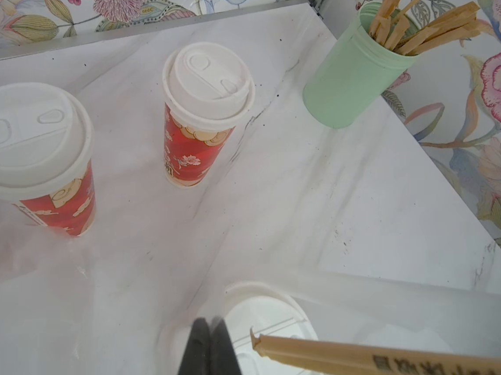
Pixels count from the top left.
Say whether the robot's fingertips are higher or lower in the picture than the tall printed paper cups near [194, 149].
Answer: lower
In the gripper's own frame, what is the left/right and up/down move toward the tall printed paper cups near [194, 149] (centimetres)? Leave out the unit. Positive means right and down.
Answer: (-1.5, 2.9)
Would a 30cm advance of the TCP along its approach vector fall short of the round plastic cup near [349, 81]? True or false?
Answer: true
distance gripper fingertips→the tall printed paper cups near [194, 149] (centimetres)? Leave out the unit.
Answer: 21.3
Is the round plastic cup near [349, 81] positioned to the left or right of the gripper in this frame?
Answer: right
